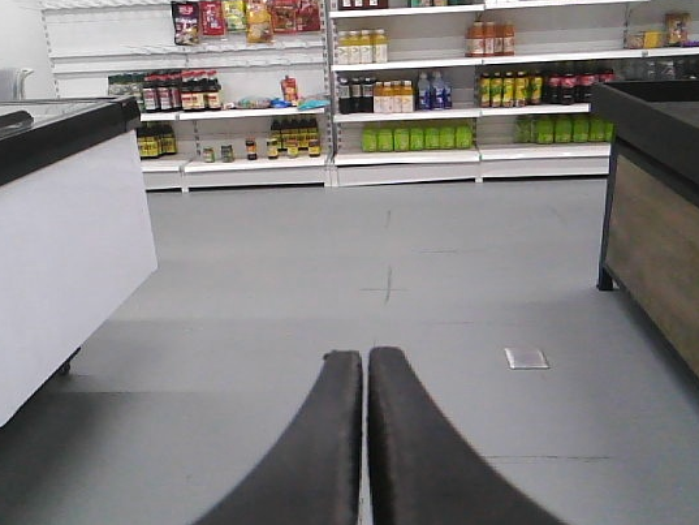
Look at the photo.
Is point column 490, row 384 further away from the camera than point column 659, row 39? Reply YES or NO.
NO
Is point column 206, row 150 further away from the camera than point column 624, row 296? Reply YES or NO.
YES
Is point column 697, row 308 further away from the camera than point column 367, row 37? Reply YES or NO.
NO
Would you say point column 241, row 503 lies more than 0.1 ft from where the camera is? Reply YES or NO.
YES
